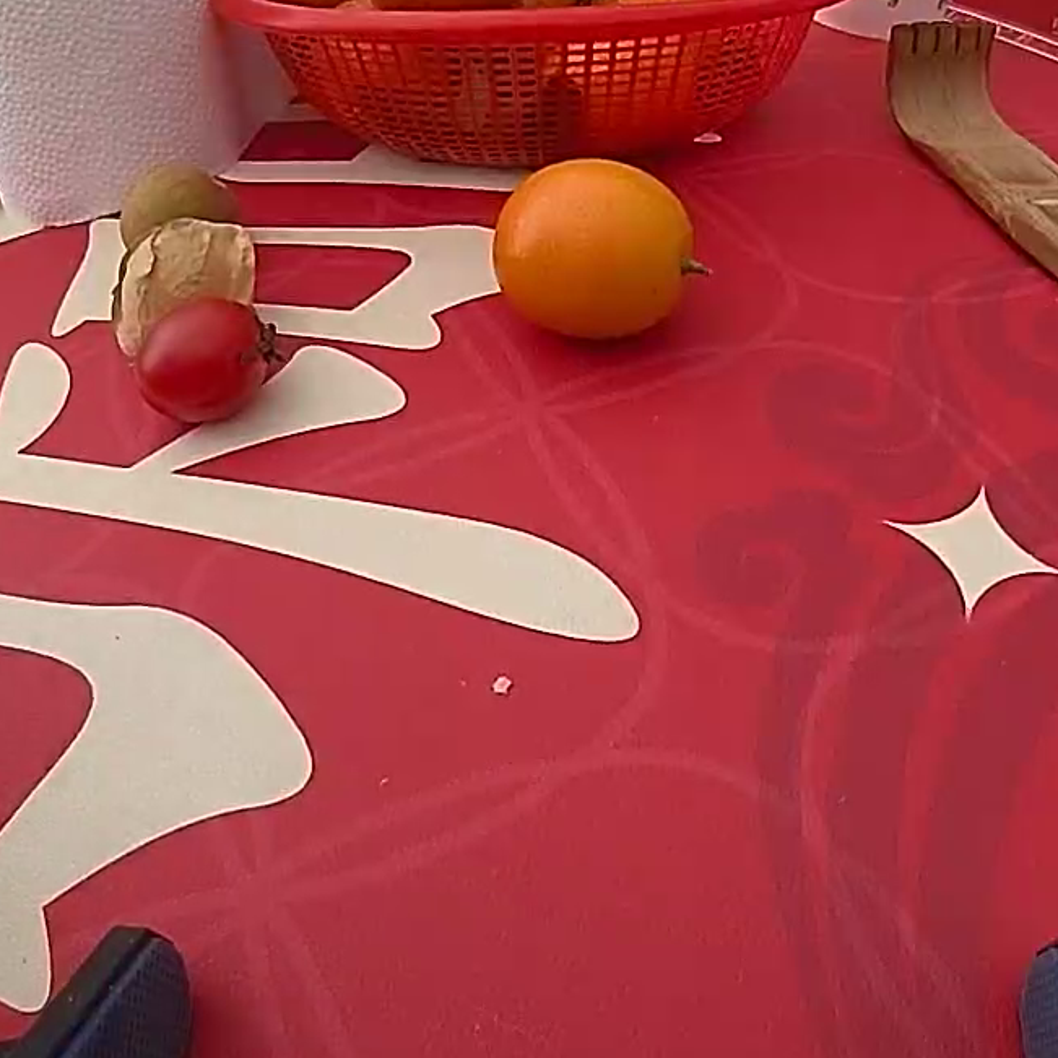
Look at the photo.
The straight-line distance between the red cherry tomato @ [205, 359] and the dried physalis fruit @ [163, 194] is 5.9 cm.
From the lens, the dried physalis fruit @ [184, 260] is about 16.7 cm away.
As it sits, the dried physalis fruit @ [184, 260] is 2.5 cm tall.
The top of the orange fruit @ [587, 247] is 3.2 cm above the table.
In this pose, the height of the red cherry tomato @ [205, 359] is 2.0 cm.
